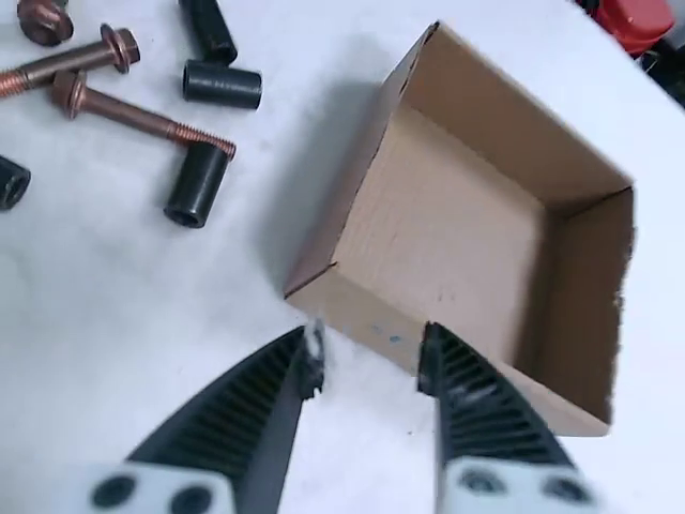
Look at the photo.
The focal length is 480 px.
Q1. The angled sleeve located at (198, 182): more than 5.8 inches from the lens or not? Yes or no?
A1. yes

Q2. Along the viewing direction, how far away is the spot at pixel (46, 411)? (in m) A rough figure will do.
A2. 0.17 metres

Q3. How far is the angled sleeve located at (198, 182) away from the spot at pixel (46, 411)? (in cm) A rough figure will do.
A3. 10 centimetres

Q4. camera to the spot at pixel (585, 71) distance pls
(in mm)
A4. 384 millimetres

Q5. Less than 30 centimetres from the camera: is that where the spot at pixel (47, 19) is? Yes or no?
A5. yes

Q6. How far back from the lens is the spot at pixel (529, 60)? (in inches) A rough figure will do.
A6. 14 inches

